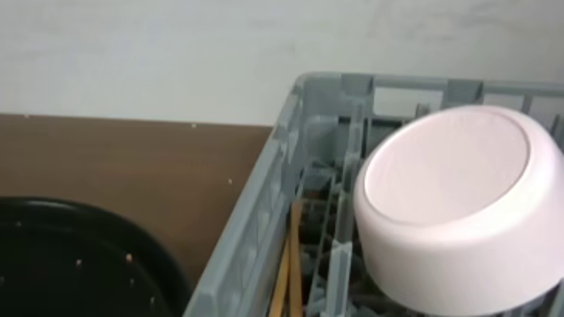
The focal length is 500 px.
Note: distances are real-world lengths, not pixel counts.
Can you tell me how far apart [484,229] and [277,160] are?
0.495 ft

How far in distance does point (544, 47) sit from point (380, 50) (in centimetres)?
17.4

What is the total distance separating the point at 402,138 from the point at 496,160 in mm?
59

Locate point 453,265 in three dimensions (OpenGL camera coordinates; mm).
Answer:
(79, -49, -235)

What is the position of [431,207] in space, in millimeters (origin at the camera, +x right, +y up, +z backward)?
(72, -24, -248)

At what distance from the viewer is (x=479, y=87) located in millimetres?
479

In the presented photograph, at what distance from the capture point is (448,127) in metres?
0.286

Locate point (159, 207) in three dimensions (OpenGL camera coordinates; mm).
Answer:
(-116, -47, -465)

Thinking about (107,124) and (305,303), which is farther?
(107,124)

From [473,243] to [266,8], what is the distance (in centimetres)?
42.8

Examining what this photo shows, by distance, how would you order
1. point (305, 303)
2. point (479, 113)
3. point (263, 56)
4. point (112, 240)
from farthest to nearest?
1. point (263, 56)
2. point (112, 240)
3. point (305, 303)
4. point (479, 113)

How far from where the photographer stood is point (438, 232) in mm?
237

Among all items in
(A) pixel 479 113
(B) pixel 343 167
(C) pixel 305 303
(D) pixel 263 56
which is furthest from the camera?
(D) pixel 263 56

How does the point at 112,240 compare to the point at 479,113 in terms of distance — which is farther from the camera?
the point at 112,240

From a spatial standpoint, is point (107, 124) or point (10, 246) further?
point (107, 124)

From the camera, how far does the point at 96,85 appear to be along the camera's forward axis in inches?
25.49

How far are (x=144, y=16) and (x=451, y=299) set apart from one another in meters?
0.498

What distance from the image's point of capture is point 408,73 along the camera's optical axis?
0.603 metres

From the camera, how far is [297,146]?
1.430 feet

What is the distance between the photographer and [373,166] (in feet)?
0.953

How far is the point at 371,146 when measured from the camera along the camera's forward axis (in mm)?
502

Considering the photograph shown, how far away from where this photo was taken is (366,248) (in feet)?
0.884

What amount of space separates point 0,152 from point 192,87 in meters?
0.242
